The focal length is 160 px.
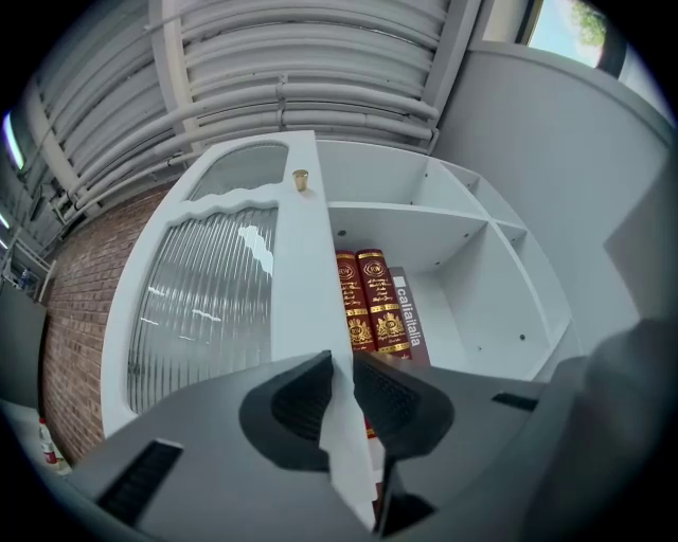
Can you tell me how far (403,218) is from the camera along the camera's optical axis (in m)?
0.264

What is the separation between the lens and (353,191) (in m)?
0.531

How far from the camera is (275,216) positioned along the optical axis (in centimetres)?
17.4

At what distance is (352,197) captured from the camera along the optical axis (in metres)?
0.552

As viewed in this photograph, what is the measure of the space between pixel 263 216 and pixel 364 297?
0.593 ft

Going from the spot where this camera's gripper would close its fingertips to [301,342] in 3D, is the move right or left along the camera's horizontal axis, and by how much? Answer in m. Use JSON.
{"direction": "left", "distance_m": 0.039}

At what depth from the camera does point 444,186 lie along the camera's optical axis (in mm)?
411

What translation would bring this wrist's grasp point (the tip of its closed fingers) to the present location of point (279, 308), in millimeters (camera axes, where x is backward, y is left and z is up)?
(-19, 60, 22)

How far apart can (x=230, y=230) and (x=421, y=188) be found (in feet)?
2.001

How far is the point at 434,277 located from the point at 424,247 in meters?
0.183

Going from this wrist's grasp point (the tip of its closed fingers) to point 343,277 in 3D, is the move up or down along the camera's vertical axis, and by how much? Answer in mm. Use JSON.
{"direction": "up", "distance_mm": 44}

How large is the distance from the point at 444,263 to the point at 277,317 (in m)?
0.495

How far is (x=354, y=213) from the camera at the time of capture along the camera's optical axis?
24.1 cm

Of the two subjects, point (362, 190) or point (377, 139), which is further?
point (377, 139)

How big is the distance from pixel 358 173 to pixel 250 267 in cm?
47.8

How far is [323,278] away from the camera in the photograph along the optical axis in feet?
0.454

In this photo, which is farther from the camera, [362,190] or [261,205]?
[362,190]

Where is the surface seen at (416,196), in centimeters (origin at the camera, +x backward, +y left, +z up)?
(-54.5, -29.3, 29.0)

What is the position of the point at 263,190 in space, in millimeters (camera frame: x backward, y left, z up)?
(-191, 104, 111)

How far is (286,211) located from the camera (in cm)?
16.5

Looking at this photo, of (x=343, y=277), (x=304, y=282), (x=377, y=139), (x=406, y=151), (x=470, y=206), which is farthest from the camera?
(x=377, y=139)

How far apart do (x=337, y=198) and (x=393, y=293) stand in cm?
43.5

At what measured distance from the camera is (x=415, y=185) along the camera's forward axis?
53.1 cm

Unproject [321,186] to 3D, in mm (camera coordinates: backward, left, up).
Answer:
(-199, 25, 115)

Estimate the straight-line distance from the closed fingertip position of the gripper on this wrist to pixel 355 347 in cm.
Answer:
9.7

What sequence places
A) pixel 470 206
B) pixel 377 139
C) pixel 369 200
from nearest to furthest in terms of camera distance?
pixel 470 206 < pixel 369 200 < pixel 377 139

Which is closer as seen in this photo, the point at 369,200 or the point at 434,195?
the point at 434,195
